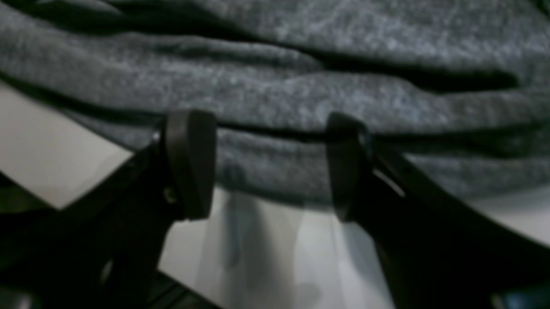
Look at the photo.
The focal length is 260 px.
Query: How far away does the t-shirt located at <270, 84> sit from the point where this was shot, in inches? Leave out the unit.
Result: 5
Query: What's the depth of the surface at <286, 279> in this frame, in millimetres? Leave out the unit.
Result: 122
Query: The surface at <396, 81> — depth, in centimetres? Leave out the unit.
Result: 11
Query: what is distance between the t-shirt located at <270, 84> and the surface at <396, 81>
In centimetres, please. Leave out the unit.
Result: 6
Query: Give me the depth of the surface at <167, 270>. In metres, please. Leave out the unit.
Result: 0.13
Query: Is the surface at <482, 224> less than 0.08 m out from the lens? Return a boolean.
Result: true
